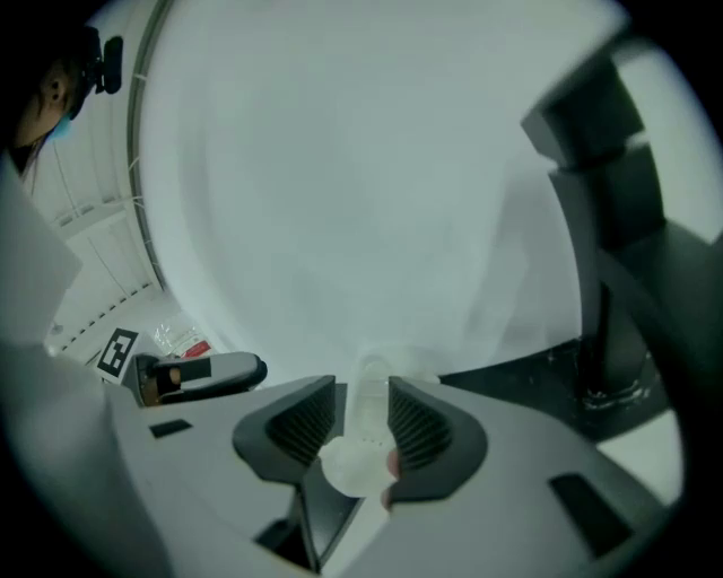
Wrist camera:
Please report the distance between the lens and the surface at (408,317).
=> 17 centimetres
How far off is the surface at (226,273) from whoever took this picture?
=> 33 centimetres
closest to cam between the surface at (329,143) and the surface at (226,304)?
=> the surface at (329,143)
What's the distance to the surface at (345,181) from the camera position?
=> 13 centimetres
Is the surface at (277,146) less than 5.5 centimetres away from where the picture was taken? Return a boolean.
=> false
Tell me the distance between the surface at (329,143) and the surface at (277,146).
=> 7 centimetres
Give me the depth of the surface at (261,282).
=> 27 centimetres
